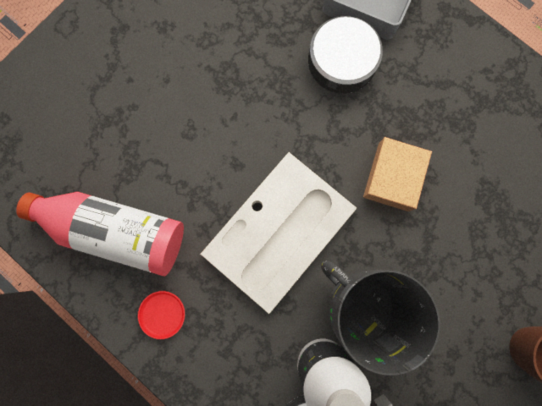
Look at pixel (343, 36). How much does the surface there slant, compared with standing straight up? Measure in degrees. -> 90
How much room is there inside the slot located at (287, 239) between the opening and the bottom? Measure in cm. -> 1
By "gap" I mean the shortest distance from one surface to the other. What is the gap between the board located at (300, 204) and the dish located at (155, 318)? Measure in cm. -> 5
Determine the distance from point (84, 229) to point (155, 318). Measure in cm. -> 13
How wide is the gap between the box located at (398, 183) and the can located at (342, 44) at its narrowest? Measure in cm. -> 7
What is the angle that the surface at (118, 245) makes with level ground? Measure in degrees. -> 22
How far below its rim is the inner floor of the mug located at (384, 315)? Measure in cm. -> 11
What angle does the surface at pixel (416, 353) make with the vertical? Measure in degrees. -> 1
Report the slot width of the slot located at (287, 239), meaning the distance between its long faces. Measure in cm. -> 3
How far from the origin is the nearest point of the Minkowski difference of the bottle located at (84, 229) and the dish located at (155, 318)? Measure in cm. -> 2
